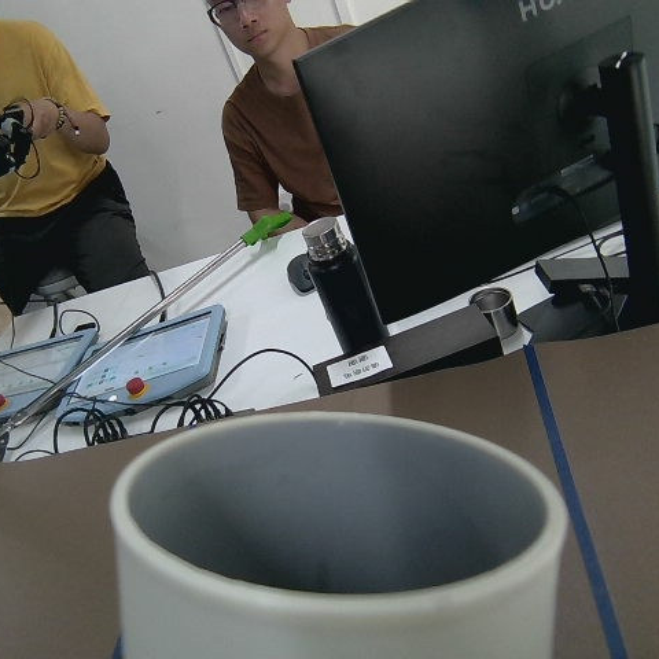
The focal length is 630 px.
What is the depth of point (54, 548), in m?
0.708
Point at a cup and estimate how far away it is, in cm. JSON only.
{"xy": [282, 534], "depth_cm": 15.9}
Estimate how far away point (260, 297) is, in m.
1.211
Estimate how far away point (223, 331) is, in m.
1.141
